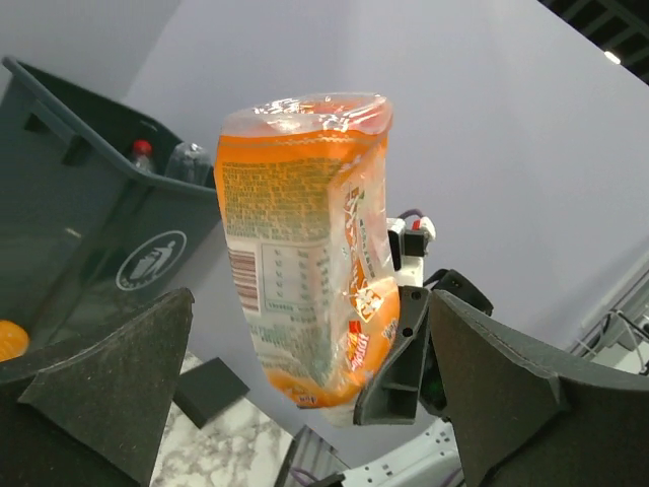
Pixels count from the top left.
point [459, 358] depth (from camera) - 11.5 centimeters
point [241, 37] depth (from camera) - 78.7 centimeters
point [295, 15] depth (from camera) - 76.3 centimeters
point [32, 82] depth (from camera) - 49.3 centimeters
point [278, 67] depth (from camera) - 78.1 centimeters
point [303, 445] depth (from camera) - 82.1 centimeters
